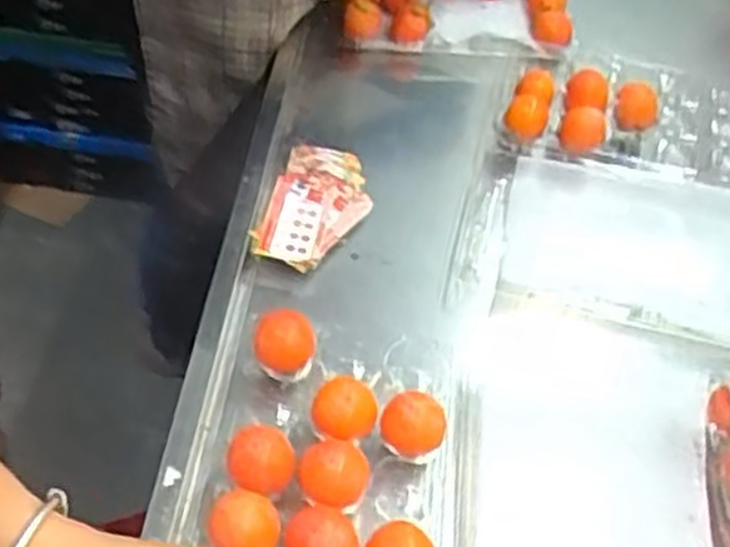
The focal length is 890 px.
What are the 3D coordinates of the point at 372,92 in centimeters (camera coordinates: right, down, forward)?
(0.5, -18.0, 89.5)

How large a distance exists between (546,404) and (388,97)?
386 mm

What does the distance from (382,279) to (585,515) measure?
0.781ft

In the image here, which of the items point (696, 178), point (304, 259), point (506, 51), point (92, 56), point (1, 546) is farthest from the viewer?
point (92, 56)

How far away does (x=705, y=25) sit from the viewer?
44.49 inches

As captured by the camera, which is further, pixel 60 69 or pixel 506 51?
pixel 60 69

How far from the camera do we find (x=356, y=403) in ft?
1.876

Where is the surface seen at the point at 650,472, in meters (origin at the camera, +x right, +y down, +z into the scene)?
(0.186, 0.132, 0.600)

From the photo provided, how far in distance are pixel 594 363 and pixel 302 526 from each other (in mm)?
268

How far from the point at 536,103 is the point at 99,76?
97.5 cm

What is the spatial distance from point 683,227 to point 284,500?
0.406m

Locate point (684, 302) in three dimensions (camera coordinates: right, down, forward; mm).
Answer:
(245, 23, 715)

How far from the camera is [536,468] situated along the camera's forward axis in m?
0.601

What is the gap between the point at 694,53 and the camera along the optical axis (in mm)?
1087

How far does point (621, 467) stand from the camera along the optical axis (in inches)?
23.72

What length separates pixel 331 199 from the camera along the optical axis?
0.736m

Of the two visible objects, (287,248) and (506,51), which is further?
(506,51)

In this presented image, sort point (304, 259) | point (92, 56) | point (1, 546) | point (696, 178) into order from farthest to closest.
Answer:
point (92, 56)
point (696, 178)
point (304, 259)
point (1, 546)

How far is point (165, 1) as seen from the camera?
2.649 ft

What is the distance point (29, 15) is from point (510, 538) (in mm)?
1278

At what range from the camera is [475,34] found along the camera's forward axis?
2.945 feet

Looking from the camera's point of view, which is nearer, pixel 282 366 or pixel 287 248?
pixel 282 366

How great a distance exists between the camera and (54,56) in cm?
152.5
